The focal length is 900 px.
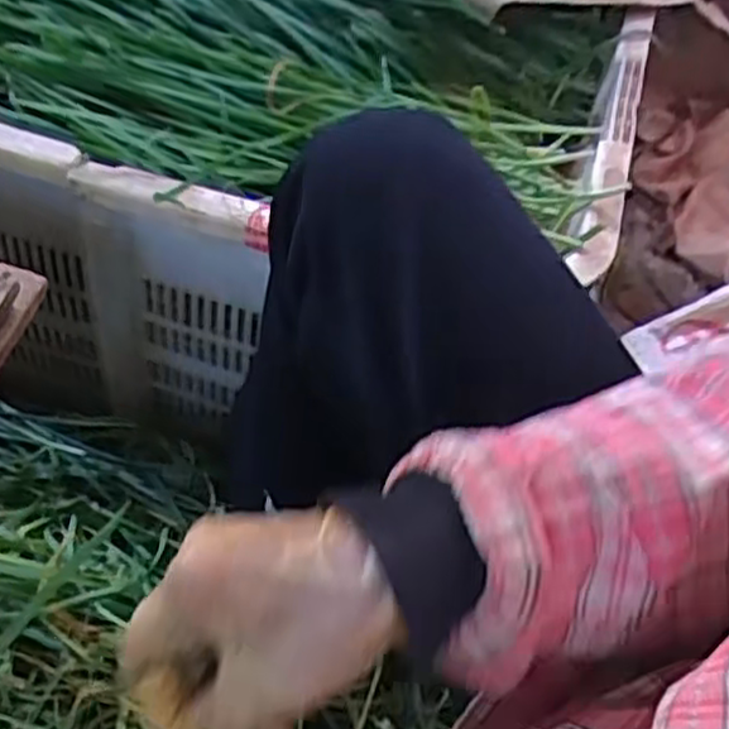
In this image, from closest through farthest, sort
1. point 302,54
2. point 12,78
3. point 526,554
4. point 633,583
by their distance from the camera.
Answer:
1. point 526,554
2. point 633,583
3. point 12,78
4. point 302,54

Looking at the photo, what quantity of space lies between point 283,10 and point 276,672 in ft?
1.958

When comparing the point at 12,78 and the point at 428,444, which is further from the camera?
the point at 12,78

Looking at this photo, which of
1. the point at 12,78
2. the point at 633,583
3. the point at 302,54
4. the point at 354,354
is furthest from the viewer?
the point at 302,54

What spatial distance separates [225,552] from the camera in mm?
299

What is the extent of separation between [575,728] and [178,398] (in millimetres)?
517

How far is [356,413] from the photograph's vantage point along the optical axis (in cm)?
53.2

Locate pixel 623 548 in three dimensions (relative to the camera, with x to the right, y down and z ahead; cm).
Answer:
(8.8, 6.4, 32.1)

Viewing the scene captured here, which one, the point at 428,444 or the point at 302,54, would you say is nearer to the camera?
the point at 428,444

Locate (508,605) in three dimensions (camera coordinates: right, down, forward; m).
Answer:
(0.047, 0.080, 0.302)

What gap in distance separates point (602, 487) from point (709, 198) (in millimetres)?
980

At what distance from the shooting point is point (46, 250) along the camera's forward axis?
67.6 cm

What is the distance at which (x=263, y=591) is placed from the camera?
0.290 meters

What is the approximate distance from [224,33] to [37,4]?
0.140 metres

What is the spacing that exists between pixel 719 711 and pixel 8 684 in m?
0.401

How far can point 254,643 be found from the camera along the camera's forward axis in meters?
0.292

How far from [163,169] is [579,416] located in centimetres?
35.3

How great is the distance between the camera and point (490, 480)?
0.307 metres

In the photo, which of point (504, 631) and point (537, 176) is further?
point (537, 176)

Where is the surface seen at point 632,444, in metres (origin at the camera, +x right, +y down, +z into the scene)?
(0.095, 0.029, 0.336)

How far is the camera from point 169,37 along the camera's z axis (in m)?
0.680

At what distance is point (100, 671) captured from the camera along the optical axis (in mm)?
518

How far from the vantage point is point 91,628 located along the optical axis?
52.9cm
